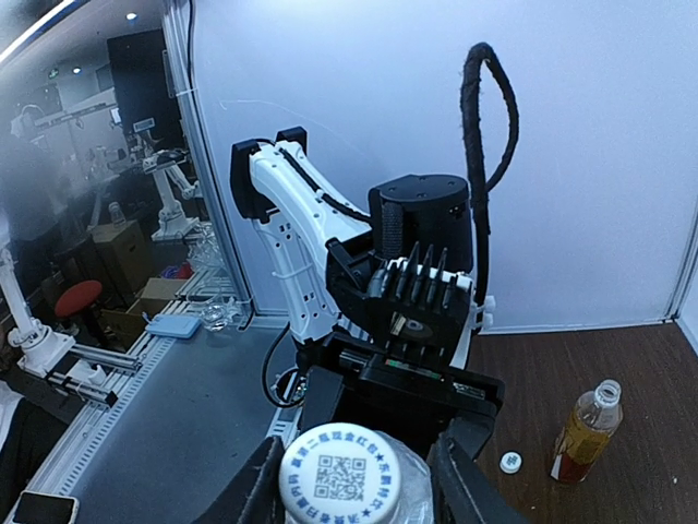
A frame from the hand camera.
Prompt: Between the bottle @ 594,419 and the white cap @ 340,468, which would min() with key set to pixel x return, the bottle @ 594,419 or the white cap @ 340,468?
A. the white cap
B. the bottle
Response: A

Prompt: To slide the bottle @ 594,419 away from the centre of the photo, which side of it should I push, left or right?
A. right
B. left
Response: B

